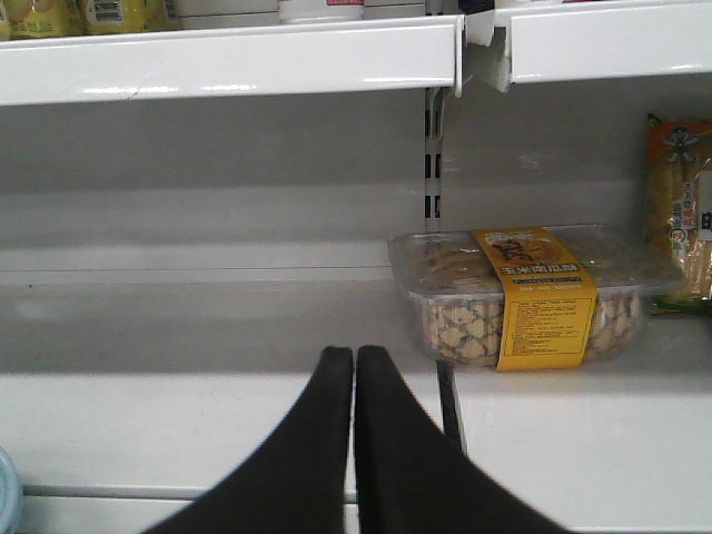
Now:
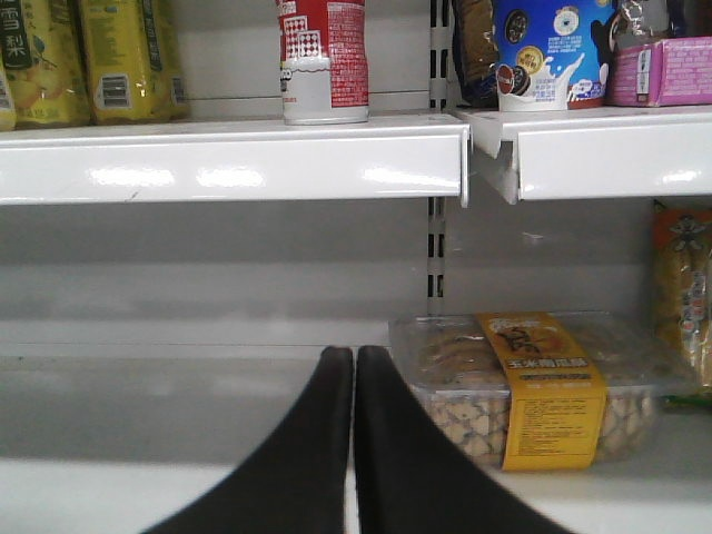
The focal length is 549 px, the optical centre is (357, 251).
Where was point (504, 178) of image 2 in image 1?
[497, 69]
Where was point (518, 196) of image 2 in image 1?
[510, 81]
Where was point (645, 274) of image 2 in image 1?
[639, 188]
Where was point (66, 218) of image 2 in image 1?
[63, 146]
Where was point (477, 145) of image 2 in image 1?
[471, 39]
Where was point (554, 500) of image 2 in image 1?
[546, 395]
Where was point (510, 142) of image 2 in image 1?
[503, 29]
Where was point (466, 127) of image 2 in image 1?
[461, 17]
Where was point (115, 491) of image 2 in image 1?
[131, 398]
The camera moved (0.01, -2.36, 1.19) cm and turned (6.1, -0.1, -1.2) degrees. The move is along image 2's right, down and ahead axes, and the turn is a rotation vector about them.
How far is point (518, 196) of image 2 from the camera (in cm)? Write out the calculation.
Match in image 1: (510, 81)
Lens distortion: small
Without the rotation = (510, 81) rotated by (-6.1, 0.1, 1.2) degrees = (510, 146)
Disparity in y = 146 − 196 = -50 px
Pixels from centre = 146 − 251 = -105 px
Depth = (focal length × move down − pixels from centre × move ahead) ÷ disparity = (549 × (-2.36) − (-105) × 1.19) ÷ (-50) = (-1295.64 − (-124.95)) ÷ (-50) = -1170.69 ÷ (-50) = 23.4 cm
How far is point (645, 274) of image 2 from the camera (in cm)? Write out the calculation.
Match in image 1: (639, 188)
Lens distortion: small
Without the rotation = (639, 188) rotated by (-6.1, 0.1, 1.2) degrees = (639, 253)
Disparity in y = 253 − 274 = -21 px
Pixels from centre = 253 − 251 = 2 px
Depth = (focal length × move down − pixels from centre × move ahead) ÷ disparity = (549 × (-2.36) − 2 × 1.19) ÷ (-21) = (-1295.64 − 2.38) ÷ (-21) = -1298.02 ÷ (-21) = 61.8 cm
